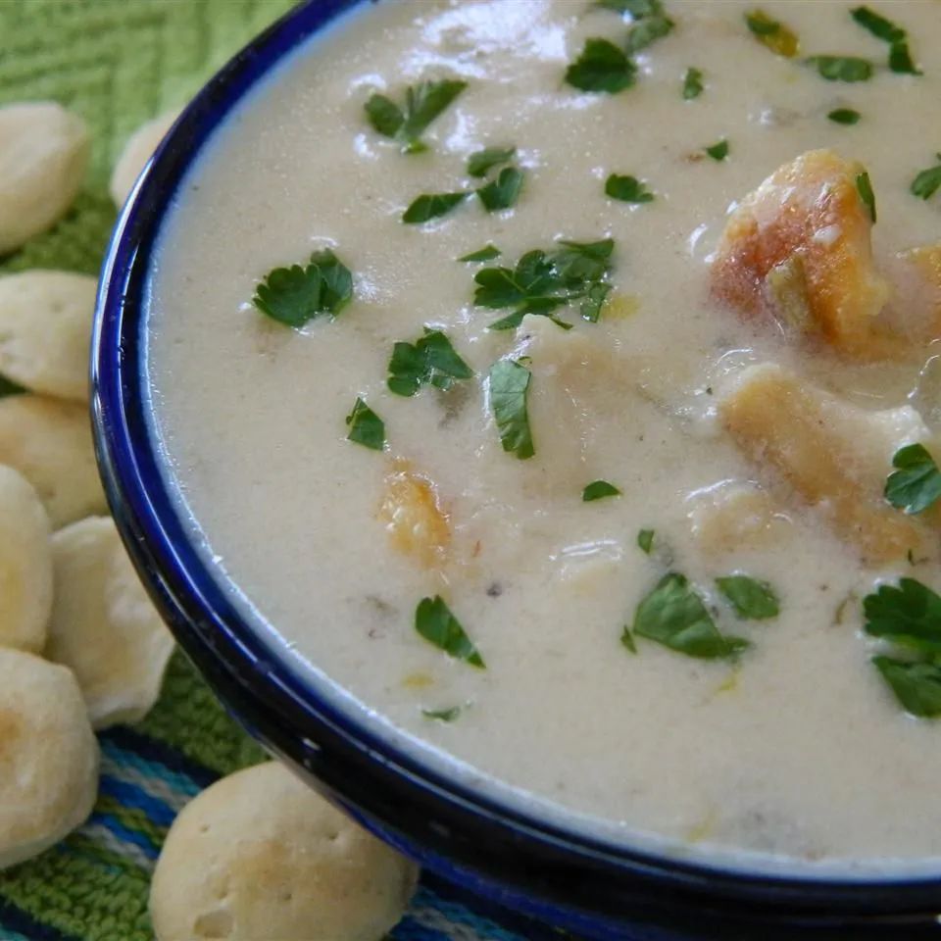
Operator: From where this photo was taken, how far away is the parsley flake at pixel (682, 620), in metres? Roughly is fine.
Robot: Maybe 0.15 metres.
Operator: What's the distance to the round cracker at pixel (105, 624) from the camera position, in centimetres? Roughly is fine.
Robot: About 18 centimetres.
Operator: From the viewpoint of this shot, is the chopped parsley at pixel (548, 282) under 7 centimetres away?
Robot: No
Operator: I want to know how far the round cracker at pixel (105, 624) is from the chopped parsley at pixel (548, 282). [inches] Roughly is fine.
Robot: Roughly 2 inches in a straight line.
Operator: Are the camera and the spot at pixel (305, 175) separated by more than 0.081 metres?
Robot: Yes
